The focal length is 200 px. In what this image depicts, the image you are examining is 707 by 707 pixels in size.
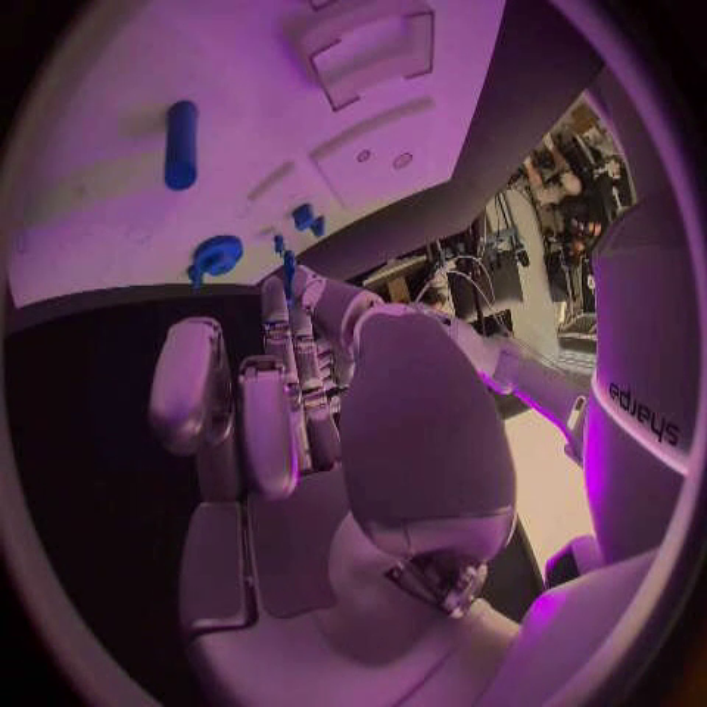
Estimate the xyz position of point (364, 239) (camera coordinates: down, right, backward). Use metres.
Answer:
(-0.189, 0.031, -0.388)

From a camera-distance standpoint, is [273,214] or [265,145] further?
[273,214]

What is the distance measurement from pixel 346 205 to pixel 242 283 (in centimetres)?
22.9

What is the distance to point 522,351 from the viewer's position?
0.377 meters

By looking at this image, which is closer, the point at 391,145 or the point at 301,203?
the point at 391,145

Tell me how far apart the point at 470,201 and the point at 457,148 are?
233 mm

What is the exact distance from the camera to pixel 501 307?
4.061 ft

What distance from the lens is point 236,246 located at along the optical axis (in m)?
0.201

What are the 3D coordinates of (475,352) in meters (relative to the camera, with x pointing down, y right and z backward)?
(0.001, 0.255, -0.358)

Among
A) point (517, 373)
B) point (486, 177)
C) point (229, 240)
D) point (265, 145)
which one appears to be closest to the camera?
point (265, 145)

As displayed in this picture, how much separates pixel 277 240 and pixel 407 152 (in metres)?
0.169

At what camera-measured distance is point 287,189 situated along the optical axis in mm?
165

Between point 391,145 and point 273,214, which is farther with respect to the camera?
point 273,214

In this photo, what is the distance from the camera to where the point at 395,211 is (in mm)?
307

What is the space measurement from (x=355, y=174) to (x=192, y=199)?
0.158m

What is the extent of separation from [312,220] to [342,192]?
45 mm

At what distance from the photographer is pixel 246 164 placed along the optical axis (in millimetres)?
116

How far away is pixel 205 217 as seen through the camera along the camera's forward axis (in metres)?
0.141

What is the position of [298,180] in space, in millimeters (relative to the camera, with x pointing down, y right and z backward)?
(-132, -49, -159)

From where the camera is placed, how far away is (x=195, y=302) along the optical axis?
30.3cm

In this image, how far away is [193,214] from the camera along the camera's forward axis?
129 millimetres

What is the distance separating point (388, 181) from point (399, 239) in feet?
0.905

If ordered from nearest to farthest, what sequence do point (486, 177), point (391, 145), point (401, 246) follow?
1. point (391, 145)
2. point (486, 177)
3. point (401, 246)
